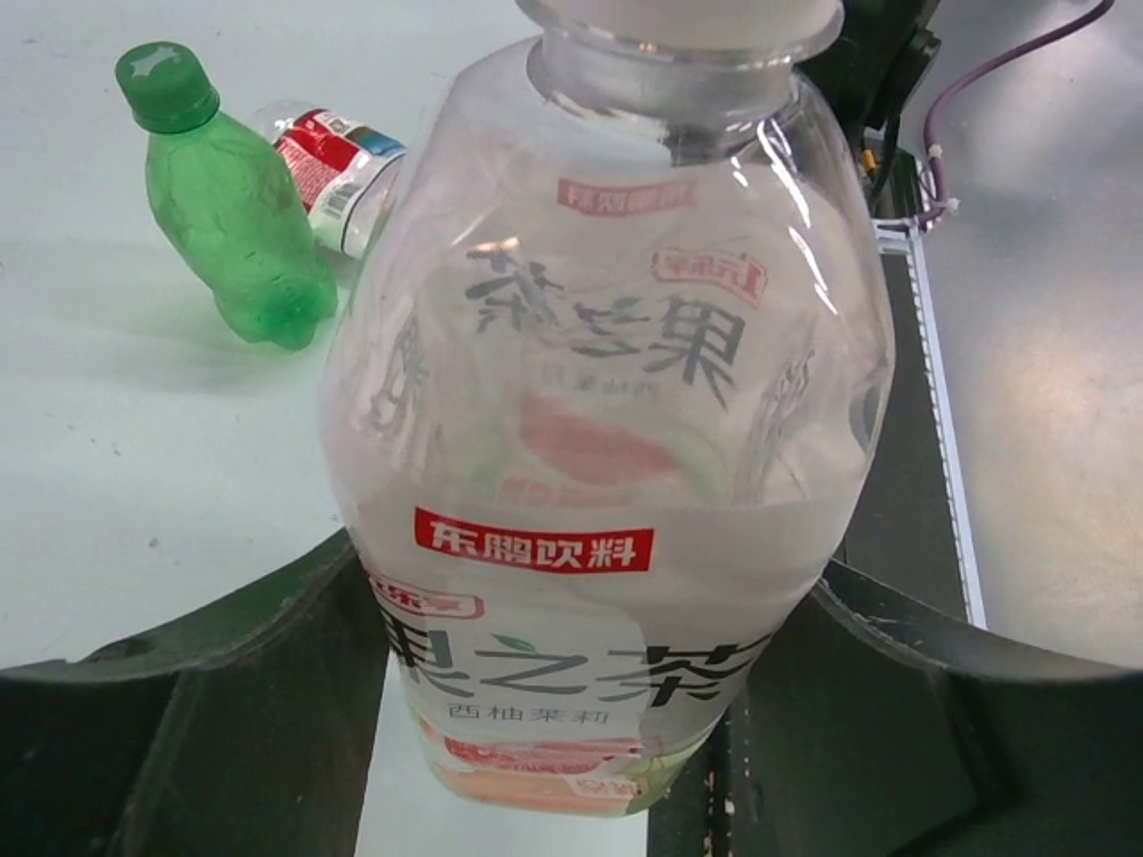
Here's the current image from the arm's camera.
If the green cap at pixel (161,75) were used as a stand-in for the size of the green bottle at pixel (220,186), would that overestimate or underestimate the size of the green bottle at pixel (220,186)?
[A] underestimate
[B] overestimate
A
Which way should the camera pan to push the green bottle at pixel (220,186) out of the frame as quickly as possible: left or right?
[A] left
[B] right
B
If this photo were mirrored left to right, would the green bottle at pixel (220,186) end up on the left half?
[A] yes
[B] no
B
